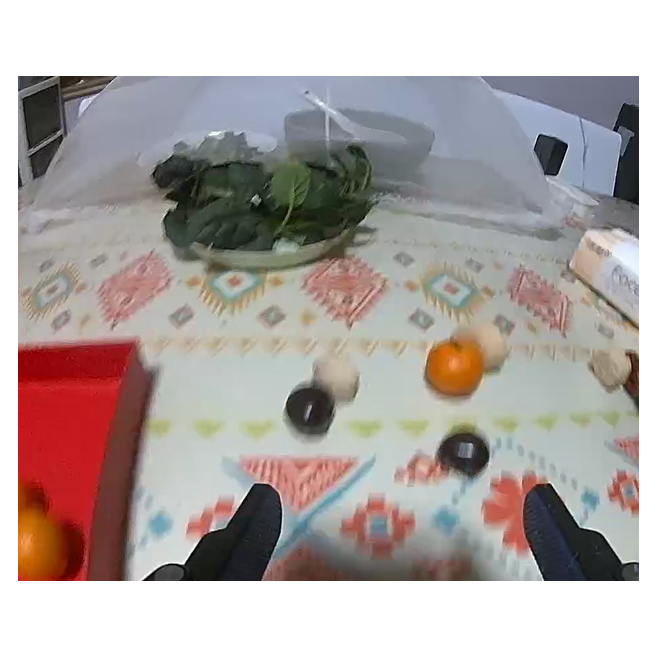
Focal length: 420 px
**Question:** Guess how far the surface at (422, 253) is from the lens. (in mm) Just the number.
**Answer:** 395

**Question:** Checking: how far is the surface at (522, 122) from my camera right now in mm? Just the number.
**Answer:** 828

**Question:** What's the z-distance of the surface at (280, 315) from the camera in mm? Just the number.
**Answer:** 313

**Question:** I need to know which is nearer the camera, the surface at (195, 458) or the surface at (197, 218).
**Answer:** surface at (195, 458)

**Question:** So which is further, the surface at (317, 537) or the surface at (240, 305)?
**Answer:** surface at (240, 305)

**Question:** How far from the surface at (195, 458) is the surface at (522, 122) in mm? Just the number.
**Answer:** 984

